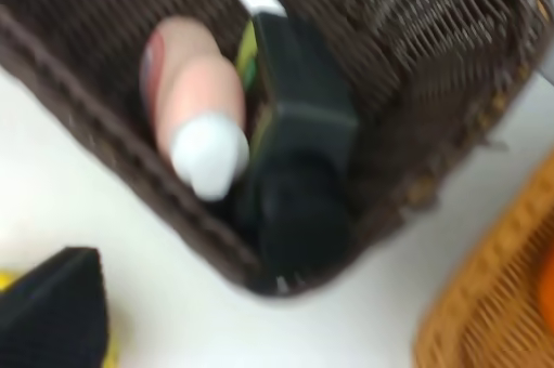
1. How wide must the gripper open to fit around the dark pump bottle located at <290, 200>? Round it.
4 centimetres.
